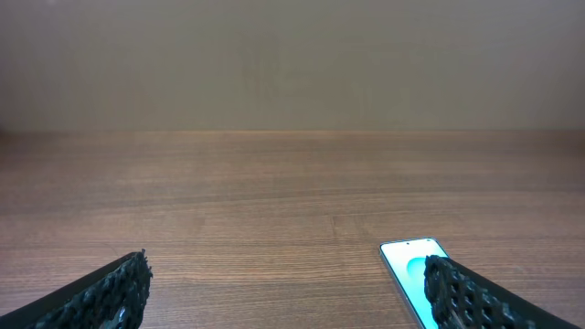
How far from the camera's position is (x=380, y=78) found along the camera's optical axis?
0.583 metres

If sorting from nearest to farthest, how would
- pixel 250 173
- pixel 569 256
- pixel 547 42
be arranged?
pixel 569 256 < pixel 250 173 < pixel 547 42

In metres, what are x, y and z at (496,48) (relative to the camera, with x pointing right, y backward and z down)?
(0.393, -0.566, -0.225)

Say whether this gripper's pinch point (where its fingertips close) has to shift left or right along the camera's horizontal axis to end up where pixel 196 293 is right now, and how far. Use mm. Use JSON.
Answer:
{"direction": "left", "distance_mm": 91}

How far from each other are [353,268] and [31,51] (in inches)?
25.90

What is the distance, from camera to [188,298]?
0.906ft

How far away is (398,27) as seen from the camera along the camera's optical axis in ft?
1.770

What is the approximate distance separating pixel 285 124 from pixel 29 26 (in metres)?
0.481

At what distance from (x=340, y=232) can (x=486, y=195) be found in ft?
0.795

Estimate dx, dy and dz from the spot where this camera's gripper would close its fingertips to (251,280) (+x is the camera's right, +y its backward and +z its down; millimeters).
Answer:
(-40, -201, 81)

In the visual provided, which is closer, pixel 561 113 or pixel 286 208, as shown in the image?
pixel 286 208

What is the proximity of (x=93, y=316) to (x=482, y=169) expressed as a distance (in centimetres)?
56.7

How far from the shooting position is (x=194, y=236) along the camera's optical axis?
0.348 m

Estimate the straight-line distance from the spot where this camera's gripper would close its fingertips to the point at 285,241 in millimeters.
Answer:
254

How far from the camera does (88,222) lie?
1.200 feet

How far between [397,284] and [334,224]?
0.343 ft

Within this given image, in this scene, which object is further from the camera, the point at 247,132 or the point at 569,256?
the point at 247,132

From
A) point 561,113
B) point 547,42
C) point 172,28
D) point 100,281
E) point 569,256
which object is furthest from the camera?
point 561,113

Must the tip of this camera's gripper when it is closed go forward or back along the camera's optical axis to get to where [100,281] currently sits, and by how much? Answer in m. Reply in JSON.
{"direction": "back", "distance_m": 0.023}

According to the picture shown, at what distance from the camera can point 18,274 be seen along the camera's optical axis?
0.969 ft

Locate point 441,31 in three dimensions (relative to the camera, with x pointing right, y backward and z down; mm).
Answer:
(274, -546, -249)

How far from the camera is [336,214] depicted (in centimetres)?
38.9

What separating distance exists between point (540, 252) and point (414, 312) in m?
0.190

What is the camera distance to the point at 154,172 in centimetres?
47.3

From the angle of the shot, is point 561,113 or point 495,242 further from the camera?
point 561,113

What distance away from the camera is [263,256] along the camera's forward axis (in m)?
0.324

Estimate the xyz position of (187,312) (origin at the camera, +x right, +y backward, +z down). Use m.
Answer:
(-0.095, -0.264, 0.132)
